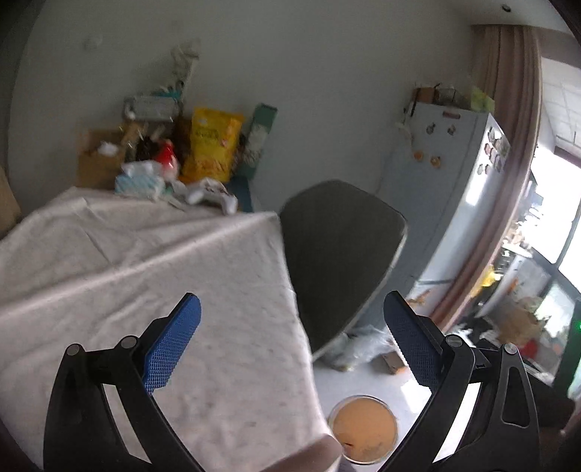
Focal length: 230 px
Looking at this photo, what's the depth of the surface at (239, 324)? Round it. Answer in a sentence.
The camera sees the surface at (239, 324) at a depth of 0.33 metres.
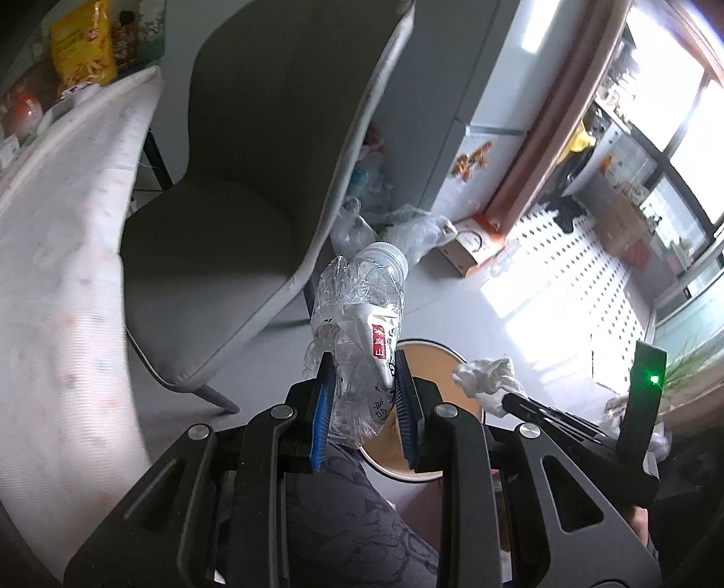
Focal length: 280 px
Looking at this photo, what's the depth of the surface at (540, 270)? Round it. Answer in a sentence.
The camera sees the surface at (540, 270) at a depth of 1.23 metres.
